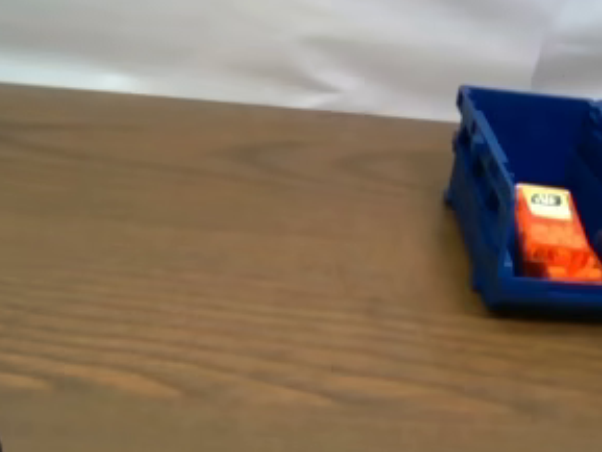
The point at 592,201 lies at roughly 0.448 m from the camera.
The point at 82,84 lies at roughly 0.610 m from the camera.
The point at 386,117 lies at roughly 0.622 m from the camera.
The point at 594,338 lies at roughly 0.383 m from the camera.
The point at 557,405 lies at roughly 0.337 m from the camera.
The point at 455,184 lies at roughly 0.474 m from the camera.
